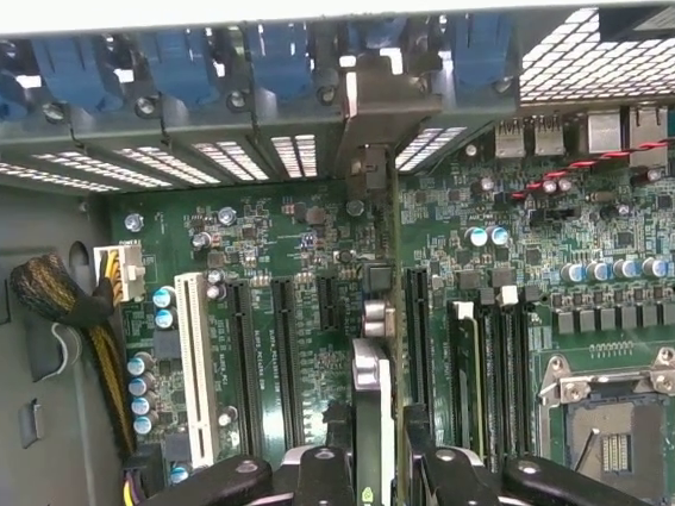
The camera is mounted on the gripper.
How far into the scene is the motherboard located at (267, 247), counting from the camera?
8.6 in.
The spot at (549, 303) — depth?
8.7 in.
I want to know how far the spot at (304, 291) is from the camera.
8.6 in.
I want to know how far the spot at (542, 200) is from the motherboard located at (267, 247).
5.2 in.
quick q: the spot at (318, 423) under 3.8 in from the cam?
No.
